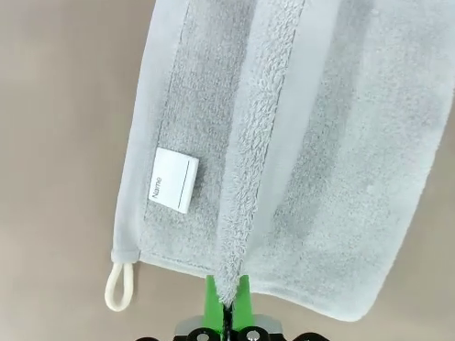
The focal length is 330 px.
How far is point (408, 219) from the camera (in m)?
0.187
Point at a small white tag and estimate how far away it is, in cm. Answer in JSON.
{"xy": [177, 180], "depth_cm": 18.2}
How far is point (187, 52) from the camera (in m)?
0.160
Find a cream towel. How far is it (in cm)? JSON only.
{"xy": [321, 165], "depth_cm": 17.7}
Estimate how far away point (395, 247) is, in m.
0.193
